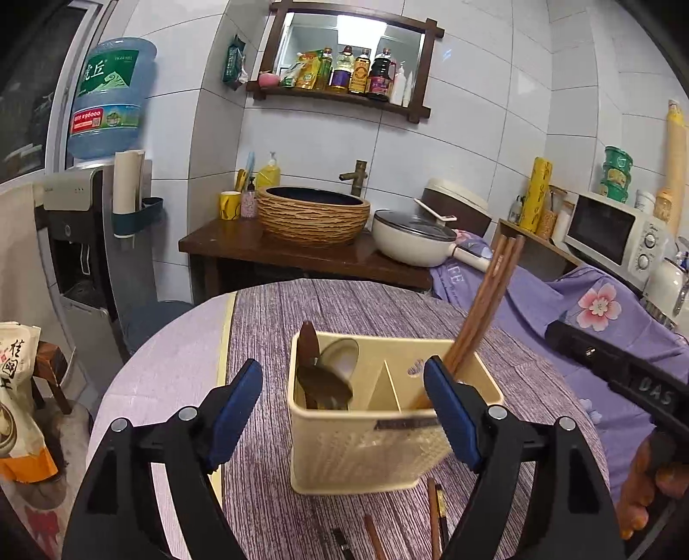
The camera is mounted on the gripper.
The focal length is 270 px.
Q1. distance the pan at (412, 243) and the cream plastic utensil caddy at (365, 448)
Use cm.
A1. 66 centimeters

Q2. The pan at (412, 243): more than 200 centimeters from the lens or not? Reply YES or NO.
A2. NO

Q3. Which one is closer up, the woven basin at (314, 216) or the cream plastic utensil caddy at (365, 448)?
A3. The cream plastic utensil caddy

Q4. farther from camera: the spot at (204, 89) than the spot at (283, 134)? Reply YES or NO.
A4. NO

